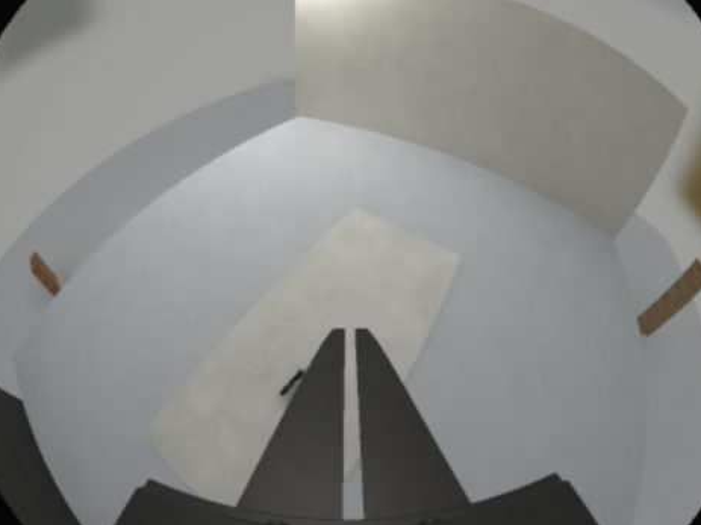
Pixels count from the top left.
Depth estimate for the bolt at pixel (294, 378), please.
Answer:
Depth: 10.6 inches.
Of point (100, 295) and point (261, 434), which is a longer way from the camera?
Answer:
That would be point (100, 295).
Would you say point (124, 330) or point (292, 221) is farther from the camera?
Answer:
Point (292, 221), it's more distant.
